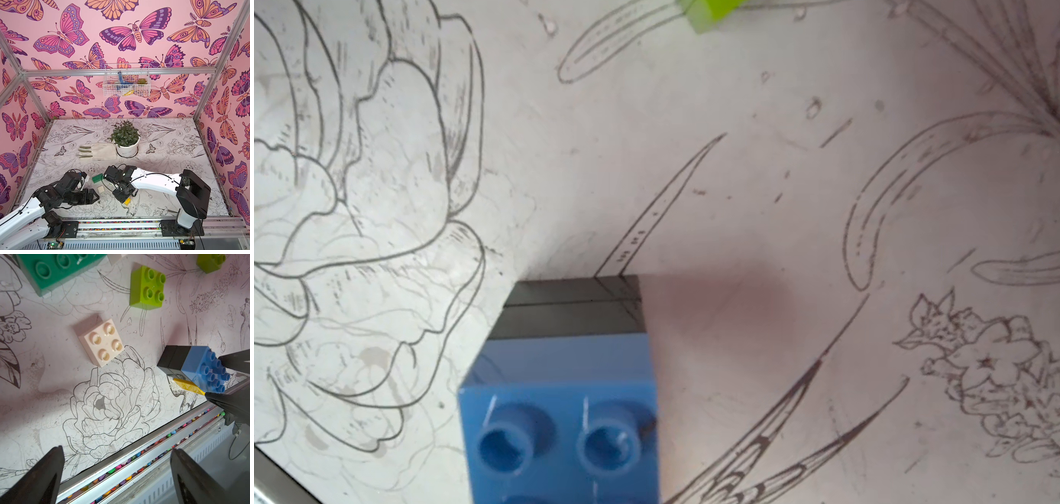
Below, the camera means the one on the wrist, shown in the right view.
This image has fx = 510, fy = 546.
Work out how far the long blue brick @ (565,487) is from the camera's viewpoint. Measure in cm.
7.7 centimeters

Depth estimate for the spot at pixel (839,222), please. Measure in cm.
13.6 centimeters

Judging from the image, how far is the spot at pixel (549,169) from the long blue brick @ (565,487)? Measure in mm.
73 millimeters

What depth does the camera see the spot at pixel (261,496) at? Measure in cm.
13.8 centimeters

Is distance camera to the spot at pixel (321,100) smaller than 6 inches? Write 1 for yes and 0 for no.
1

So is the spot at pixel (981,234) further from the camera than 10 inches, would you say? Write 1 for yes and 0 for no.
0

